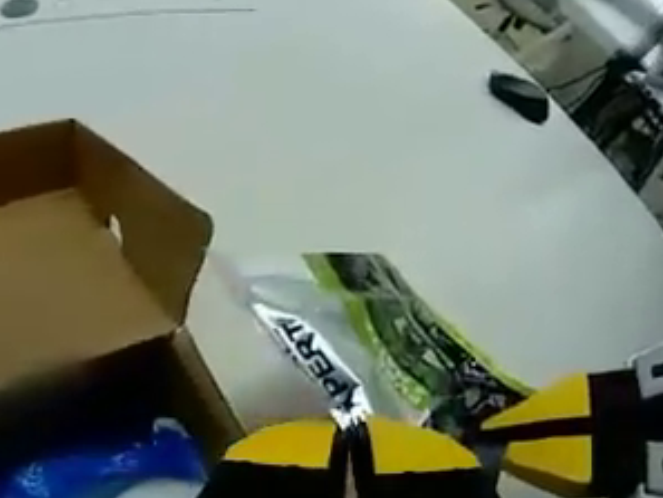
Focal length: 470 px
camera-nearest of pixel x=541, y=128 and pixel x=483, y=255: pixel x=483, y=255
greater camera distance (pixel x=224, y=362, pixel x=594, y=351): pixel x=594, y=351
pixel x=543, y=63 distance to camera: 2.09 m
